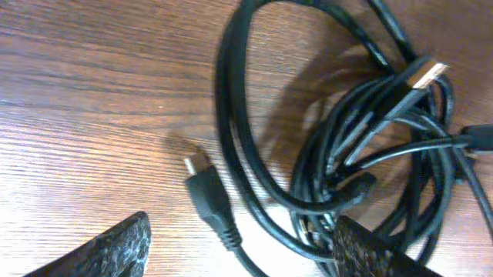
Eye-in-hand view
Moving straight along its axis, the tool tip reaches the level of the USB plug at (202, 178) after 3.6 cm.
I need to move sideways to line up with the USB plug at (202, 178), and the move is 2.3 cm left.
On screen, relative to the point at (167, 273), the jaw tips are higher.
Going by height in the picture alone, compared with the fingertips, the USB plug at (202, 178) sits higher.
